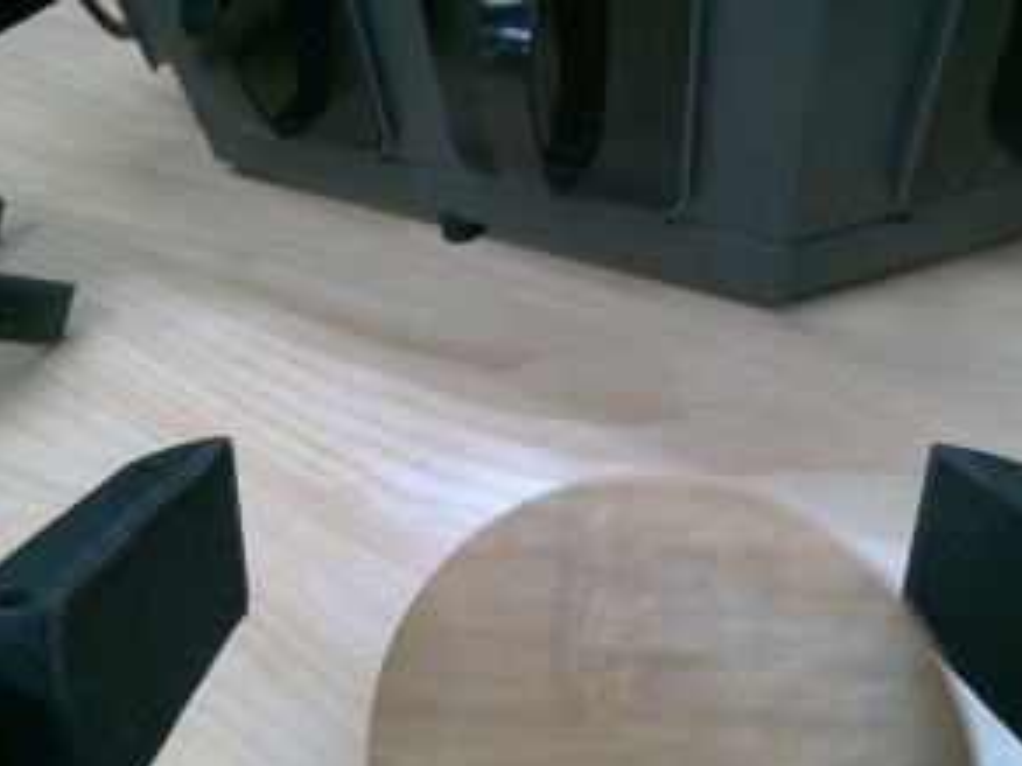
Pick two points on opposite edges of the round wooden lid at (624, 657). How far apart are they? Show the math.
Real size ~ 6.2 cm
Endpoints: (386, 657), (936, 657)
Apparent size = 936 - 386 = 550 px
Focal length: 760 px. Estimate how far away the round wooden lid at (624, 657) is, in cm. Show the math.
Distance = focal length * real size / apparent size = 760 * 6.2 / 550 = 8.6 cm
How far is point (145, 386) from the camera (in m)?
0.263
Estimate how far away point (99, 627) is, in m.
0.065
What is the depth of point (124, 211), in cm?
33.9
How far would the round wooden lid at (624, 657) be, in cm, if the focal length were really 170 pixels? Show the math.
Distance = focal length * real size / apparent size = 170 * 6.2 / 550 = 1.9 cm
